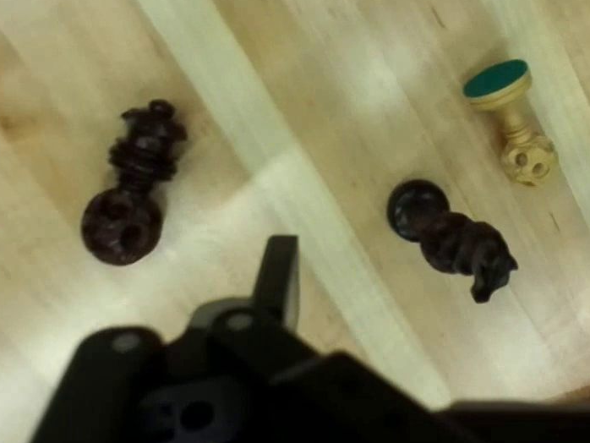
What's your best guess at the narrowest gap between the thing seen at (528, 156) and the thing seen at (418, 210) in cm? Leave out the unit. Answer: 2.9
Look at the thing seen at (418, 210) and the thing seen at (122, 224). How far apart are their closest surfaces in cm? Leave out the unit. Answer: 9.5
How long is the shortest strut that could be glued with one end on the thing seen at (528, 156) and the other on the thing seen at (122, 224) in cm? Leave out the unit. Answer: 12.0
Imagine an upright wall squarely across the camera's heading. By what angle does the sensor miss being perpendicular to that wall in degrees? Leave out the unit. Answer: 17
